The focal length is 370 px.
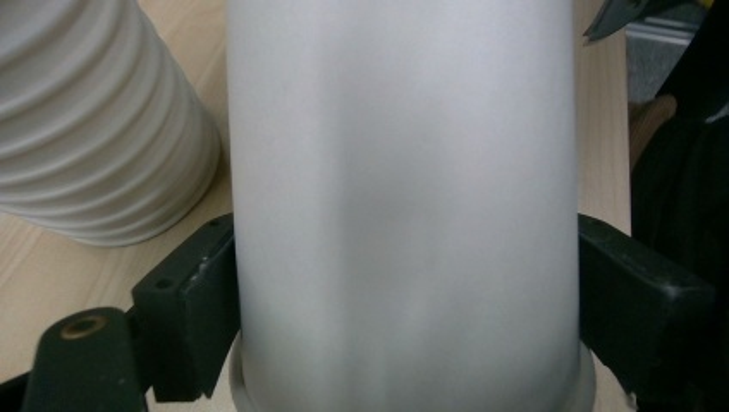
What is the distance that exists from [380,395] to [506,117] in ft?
0.16

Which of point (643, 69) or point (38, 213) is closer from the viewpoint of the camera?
point (38, 213)

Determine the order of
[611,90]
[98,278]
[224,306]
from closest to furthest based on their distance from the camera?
[224,306], [98,278], [611,90]

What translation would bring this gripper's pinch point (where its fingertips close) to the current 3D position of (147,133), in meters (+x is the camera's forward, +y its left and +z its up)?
(0.019, 0.087, 0.034)

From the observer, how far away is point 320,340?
0.06 m

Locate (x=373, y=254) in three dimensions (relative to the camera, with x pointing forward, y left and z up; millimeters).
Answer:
(58, -1, -8)

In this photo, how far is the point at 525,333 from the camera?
0.06 m

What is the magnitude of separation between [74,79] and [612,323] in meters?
0.14

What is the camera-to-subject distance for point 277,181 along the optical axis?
6.2cm

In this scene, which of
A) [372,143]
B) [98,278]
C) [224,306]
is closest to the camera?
[372,143]

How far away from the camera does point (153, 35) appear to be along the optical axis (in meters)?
0.13

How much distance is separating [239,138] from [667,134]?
0.31 m

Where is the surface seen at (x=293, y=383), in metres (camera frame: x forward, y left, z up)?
(0.065, 0.013, -0.031)

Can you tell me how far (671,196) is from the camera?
0.23 m

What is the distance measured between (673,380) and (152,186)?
0.17 metres

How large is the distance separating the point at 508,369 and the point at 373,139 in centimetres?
4.3

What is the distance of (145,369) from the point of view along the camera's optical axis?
0.222 ft

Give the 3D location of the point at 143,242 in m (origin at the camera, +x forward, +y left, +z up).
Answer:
(0.170, 0.101, -0.017)

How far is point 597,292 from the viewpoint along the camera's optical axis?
7.1 cm

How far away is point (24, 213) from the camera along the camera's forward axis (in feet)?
0.44

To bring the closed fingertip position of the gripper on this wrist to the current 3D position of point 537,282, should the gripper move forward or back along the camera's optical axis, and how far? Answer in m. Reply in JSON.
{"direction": "back", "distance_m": 0.051}

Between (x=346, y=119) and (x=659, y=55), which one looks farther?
(x=659, y=55)

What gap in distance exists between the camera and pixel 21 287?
0.528ft

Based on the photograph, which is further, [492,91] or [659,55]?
[659,55]

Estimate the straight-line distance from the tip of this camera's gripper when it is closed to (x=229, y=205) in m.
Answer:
0.10

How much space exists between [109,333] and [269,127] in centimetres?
4.2

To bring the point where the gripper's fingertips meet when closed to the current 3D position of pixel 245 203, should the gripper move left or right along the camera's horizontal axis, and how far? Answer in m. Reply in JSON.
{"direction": "left", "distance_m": 0.032}
